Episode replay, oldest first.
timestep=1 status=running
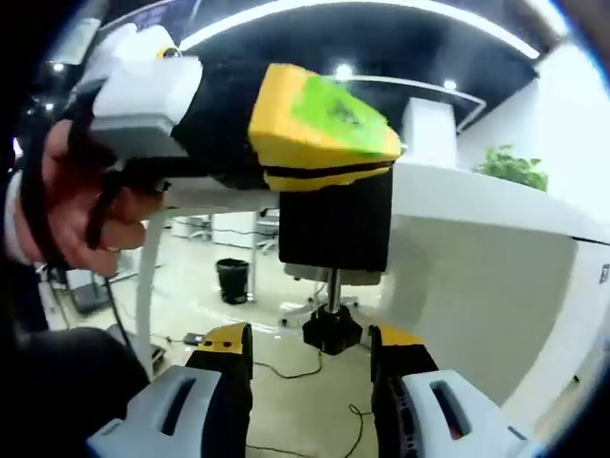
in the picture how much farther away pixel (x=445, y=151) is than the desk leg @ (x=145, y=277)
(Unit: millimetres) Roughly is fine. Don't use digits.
One thousand nine hundred eighty-six millimetres
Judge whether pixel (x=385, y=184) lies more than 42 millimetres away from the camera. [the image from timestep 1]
Yes
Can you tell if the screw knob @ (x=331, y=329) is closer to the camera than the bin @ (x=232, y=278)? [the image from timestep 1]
Yes
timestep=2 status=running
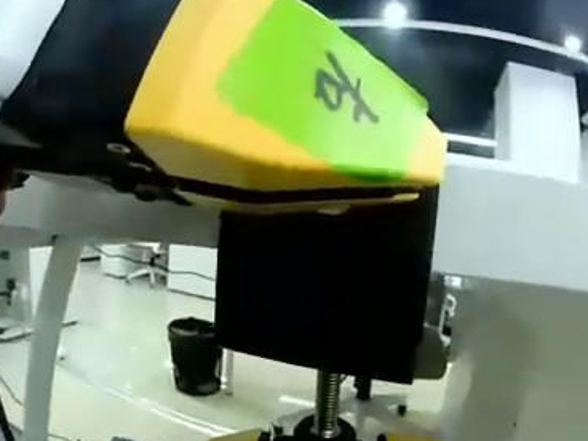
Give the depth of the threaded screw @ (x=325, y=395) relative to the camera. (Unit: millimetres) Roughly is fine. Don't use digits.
Eighty-nine millimetres
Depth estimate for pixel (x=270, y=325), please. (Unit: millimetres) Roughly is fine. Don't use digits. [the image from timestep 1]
One thousand ninety-eight millimetres
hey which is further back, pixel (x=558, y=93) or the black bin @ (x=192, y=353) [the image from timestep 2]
Pixel (x=558, y=93)
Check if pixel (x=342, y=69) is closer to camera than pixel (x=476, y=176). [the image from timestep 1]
No
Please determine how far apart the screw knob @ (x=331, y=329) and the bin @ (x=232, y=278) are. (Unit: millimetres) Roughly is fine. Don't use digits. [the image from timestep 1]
One thousand three hundred fifty-three millimetres
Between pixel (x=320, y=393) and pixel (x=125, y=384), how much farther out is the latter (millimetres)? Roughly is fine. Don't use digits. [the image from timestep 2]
One thousand one hundred seventy-two millimetres
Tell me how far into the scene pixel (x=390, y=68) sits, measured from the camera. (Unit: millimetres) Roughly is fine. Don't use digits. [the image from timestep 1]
Two thousand eighty-eight millimetres
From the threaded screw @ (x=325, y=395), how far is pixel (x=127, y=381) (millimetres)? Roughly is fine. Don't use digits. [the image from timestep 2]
One thousand five hundred eighty-eight millimetres
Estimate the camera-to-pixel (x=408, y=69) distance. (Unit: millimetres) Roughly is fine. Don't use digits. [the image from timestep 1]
One thousand nine hundred ninety-seven millimetres
